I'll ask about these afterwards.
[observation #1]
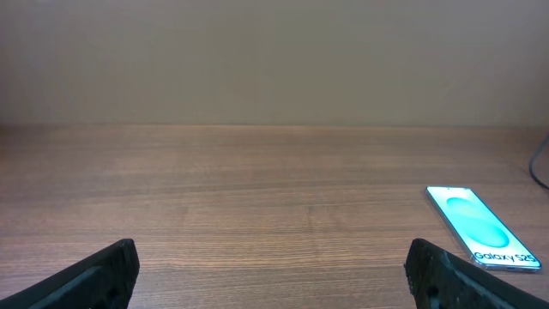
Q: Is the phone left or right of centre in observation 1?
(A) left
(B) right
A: B
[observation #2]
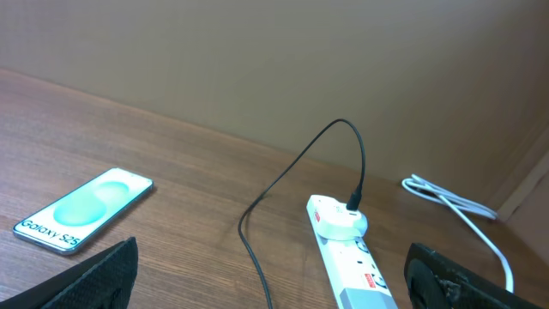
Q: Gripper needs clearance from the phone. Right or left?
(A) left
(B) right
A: B
